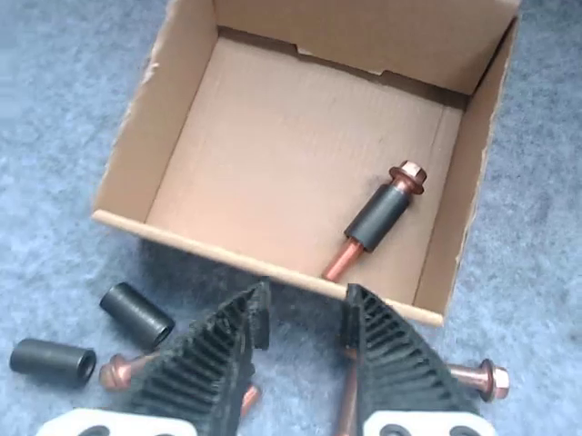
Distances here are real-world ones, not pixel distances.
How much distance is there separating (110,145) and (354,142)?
13.8 cm

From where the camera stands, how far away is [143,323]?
0.200 metres

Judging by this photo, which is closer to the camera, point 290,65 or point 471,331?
point 471,331

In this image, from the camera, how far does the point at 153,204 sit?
0.223 meters

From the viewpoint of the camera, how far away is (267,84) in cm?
23.6

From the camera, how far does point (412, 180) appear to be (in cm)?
20.5

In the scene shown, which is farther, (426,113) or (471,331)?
(426,113)

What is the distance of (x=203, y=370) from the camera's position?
88mm

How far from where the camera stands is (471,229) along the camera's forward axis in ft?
0.722

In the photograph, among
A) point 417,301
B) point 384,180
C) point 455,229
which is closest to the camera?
point 455,229

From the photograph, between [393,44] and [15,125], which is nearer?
[393,44]

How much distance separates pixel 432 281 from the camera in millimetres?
191

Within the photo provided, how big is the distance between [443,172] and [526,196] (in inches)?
1.83

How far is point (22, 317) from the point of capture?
21.7cm

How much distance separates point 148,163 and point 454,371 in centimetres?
18.2

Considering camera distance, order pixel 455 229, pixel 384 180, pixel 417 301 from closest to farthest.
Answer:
pixel 455 229
pixel 417 301
pixel 384 180

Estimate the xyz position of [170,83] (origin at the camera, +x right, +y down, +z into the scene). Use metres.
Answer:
(-0.065, -0.068, 0.205)

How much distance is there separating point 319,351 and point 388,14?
17.3 centimetres

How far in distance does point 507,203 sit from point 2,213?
0.278 metres

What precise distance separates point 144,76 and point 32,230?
0.365 feet

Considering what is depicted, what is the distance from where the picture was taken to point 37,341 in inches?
8.02

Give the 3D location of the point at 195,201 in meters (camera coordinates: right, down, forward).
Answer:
(-0.058, -0.009, 0.224)

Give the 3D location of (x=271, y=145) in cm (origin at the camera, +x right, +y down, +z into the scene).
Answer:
(-1.7, -4.1, 22.9)
